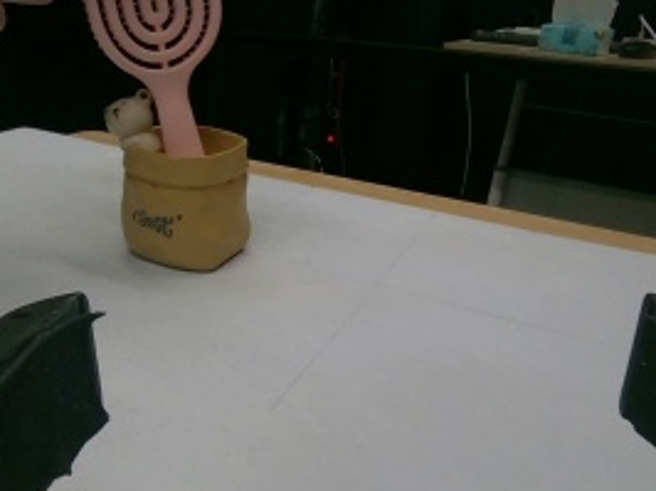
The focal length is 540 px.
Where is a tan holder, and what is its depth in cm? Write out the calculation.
Location: (183, 213)
Opposite edges: (124, 198), (245, 198)
Span in pixels = 245 - 124 = 121 px
True span ~ 7.5 cm
Distance = focal length * true span / span in pixels = 540 * 7.5 / 121 = 33.5 cm
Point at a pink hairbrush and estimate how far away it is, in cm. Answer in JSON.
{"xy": [144, 30], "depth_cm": 29.4}
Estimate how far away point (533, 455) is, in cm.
22.0
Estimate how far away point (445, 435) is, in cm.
22.8
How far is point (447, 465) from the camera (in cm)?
21.4
